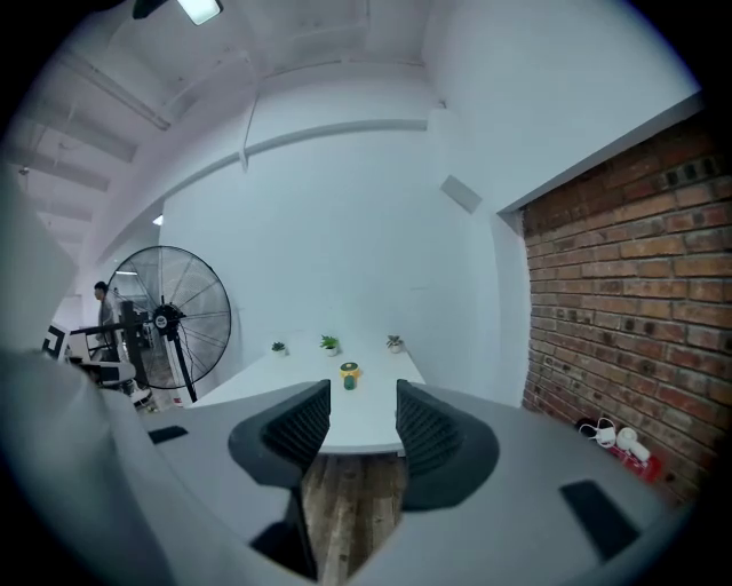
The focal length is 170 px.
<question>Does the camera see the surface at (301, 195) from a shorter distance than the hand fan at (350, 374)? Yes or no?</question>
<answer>No.</answer>
